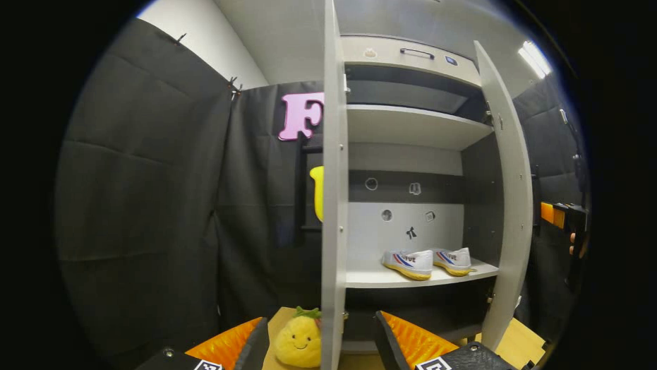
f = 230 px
**Give the pixel coordinates of a yellow plush toy.**
(298, 342)

**Give a pixel on the shoe cabinet, and its distance along the optical axis in centimetres.**
(413, 167), 80.2 centimeters

